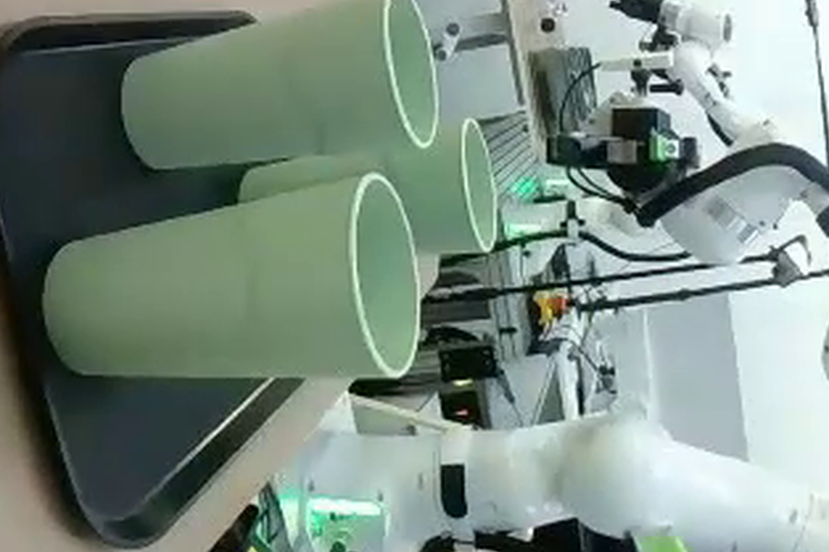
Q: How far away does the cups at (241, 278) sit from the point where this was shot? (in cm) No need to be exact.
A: Roughly 37cm.
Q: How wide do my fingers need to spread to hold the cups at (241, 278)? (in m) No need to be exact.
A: It measures about 0.07m.
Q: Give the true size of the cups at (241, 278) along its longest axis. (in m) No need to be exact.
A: Roughly 0.17m.
